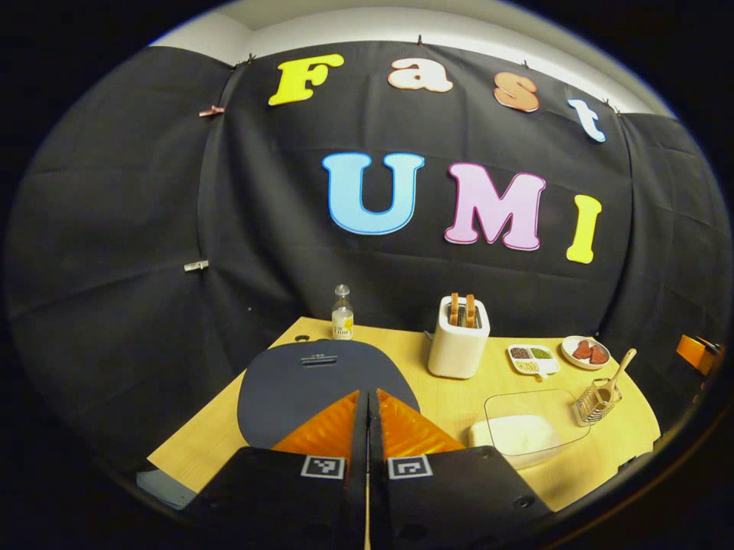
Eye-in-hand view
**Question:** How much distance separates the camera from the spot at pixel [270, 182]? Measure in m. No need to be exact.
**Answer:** 0.77 m

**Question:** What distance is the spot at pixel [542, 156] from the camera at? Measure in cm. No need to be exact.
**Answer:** 61 cm

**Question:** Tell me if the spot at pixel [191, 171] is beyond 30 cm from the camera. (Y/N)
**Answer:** Y

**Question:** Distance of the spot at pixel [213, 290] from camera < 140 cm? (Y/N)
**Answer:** Y

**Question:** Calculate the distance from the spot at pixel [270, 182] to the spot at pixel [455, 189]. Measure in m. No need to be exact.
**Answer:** 0.63 m

